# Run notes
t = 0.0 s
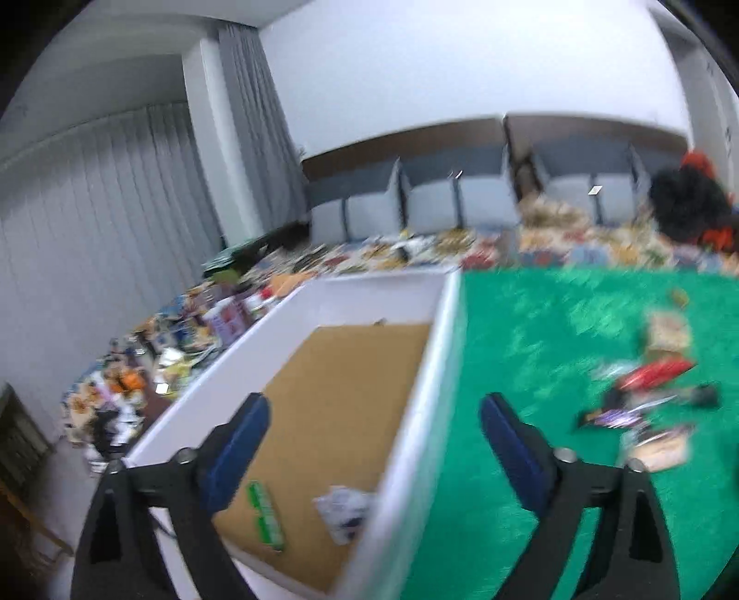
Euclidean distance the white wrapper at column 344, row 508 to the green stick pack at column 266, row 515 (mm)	88
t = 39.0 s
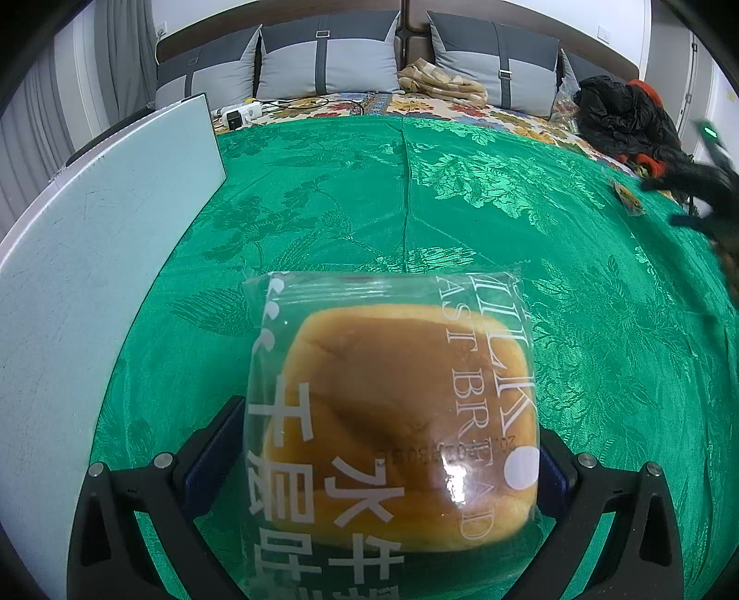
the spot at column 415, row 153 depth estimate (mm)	257
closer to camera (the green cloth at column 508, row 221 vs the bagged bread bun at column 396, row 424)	bagged bread bun
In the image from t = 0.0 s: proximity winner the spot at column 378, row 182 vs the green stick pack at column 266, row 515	green stick pack at column 266, row 515
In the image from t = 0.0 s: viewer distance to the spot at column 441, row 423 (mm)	288
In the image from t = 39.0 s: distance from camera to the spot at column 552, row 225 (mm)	190
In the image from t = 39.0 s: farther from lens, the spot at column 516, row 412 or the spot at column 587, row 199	spot at column 587, row 199
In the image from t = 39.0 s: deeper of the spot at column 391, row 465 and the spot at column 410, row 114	spot at column 410, row 114
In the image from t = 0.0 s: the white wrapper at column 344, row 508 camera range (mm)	238
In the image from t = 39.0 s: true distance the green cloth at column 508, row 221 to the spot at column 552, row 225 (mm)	44
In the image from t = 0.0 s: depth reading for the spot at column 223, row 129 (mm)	1363
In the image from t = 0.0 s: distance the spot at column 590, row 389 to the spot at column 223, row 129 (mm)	2108
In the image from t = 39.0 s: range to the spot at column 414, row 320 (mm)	84
